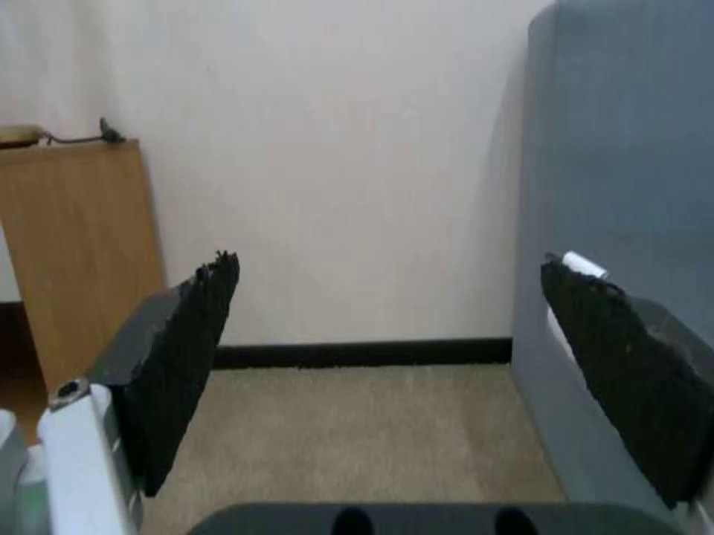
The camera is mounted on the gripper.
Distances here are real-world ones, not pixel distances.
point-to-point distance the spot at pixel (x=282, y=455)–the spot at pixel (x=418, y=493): 0.26 metres
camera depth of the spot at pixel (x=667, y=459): 0.08 metres
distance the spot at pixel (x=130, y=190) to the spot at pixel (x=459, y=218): 0.72 metres
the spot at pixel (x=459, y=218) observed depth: 0.82 metres
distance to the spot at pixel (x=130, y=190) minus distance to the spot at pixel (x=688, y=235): 0.19 metres
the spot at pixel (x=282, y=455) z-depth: 0.69 metres
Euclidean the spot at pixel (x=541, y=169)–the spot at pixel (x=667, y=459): 0.66 metres
